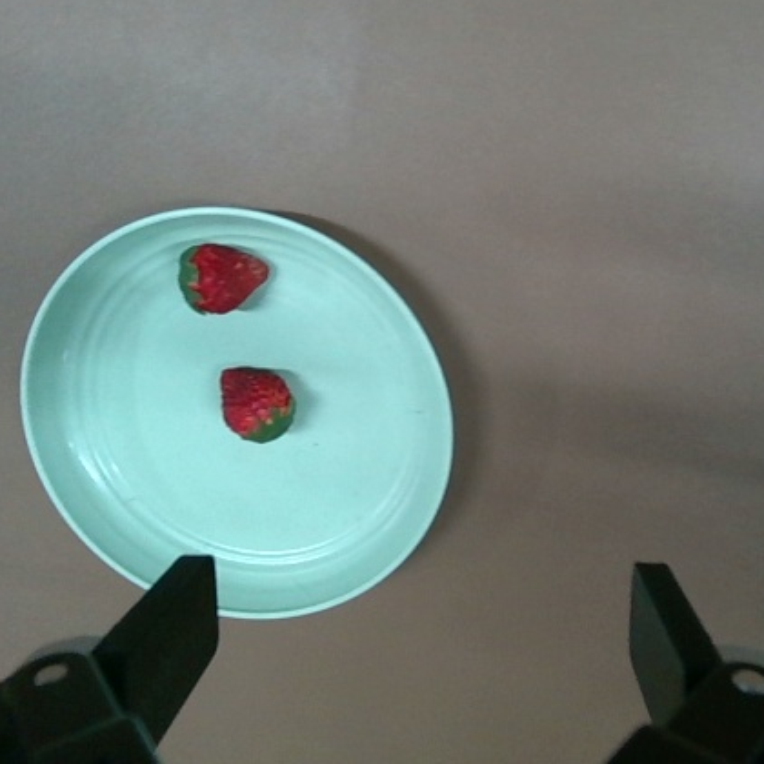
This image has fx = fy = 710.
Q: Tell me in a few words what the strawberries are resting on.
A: A pale green plate
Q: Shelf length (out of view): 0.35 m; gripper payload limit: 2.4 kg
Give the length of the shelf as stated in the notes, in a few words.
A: 0.35 m
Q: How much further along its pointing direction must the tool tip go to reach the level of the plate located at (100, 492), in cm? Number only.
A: 17.7
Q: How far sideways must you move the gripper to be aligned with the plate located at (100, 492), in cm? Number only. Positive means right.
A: -17.1
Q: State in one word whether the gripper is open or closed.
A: Open
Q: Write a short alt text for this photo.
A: Strawberries on a mint-green plate near a gripper
